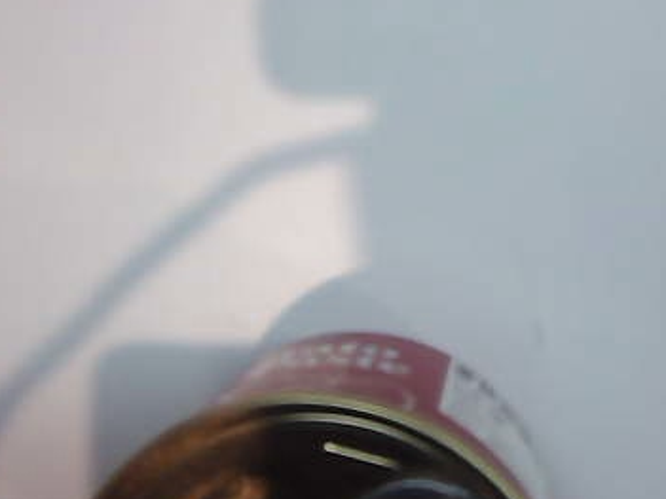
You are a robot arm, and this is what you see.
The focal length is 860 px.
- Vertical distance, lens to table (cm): 13.1
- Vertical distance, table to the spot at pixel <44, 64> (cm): 0.0
